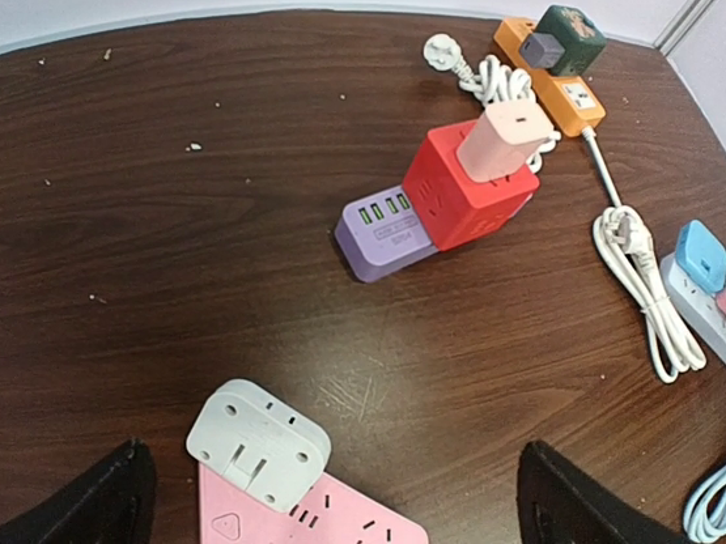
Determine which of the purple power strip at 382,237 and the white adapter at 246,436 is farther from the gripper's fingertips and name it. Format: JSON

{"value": "purple power strip"}

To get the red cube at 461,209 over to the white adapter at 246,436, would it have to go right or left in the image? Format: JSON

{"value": "left"}

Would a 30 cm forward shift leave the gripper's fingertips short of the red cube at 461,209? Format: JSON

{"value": false}

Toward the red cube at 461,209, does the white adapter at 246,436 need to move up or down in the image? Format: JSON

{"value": "up"}

